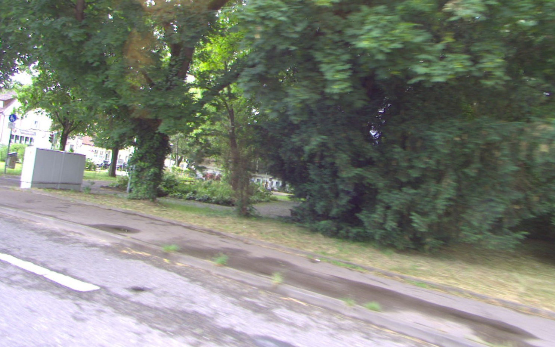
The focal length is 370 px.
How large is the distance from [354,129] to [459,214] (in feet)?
8.80

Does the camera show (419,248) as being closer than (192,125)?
Yes

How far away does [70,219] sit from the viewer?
7486mm

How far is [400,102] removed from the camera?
8469 millimetres

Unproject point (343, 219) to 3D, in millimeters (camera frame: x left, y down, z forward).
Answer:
(-1887, 1253, 10542)

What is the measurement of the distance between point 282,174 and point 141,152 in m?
4.46

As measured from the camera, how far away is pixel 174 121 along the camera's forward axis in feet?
32.9

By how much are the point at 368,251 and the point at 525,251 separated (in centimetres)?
490

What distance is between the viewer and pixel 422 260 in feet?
25.4

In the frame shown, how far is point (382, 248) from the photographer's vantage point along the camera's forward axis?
8.49 m

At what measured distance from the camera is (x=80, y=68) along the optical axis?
9.94 m

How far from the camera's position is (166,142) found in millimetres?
12345

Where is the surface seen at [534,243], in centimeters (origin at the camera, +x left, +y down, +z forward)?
(-777, 203, 1128)

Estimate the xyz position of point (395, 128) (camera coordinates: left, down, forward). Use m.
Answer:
(-2.32, -0.85, 7.29)

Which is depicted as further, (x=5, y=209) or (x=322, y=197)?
(x=322, y=197)

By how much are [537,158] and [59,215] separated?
897 centimetres

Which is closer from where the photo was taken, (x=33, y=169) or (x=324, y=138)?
(x=324, y=138)

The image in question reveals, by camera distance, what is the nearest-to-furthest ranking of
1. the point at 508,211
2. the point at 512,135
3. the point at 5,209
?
the point at 512,135 → the point at 508,211 → the point at 5,209

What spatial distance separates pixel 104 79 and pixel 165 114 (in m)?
1.67

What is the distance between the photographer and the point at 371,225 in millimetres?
7897

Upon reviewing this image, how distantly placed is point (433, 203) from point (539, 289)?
83.2 inches

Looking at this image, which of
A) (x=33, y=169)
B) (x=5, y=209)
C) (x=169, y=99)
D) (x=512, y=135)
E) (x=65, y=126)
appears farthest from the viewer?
(x=65, y=126)

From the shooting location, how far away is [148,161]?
12.0 metres
